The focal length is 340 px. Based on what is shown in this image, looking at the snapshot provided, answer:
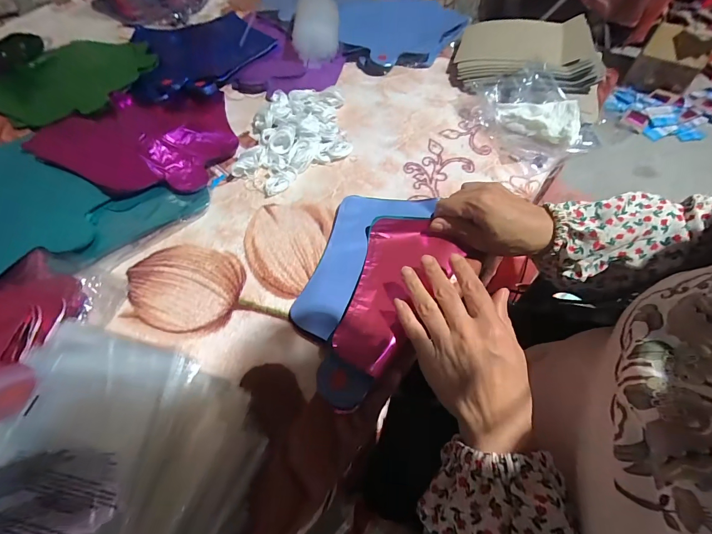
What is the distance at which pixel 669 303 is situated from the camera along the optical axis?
9.20 inches

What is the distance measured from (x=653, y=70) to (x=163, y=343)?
2.654 metres

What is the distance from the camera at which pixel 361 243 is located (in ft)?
1.201

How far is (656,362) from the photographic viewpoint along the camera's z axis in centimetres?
21.1

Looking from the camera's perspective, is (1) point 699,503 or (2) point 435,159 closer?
(1) point 699,503

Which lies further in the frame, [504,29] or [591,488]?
[504,29]

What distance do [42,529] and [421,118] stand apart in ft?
1.795

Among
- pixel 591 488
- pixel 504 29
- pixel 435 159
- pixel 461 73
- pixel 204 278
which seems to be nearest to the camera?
pixel 591 488

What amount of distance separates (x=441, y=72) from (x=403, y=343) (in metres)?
0.462

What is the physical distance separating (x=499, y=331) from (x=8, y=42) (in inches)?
34.45

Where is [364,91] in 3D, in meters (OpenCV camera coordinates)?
(0.013, -0.266, 0.512)

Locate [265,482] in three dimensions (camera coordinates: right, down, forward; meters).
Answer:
(-0.067, 0.159, 0.249)

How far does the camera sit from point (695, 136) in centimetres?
167.4

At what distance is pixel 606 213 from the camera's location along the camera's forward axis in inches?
12.48

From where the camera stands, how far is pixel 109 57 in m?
0.564

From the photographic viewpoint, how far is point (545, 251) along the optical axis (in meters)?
0.332

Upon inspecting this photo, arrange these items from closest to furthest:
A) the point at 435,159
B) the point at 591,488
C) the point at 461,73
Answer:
the point at 591,488, the point at 435,159, the point at 461,73

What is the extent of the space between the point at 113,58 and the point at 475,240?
650 mm

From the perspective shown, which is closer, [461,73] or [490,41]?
[461,73]

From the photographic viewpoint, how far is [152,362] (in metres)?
0.265

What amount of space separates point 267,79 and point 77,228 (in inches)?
13.42

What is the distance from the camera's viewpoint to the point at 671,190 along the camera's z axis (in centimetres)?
155.4

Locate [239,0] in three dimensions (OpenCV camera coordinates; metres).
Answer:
(-0.235, -0.537, 0.680)
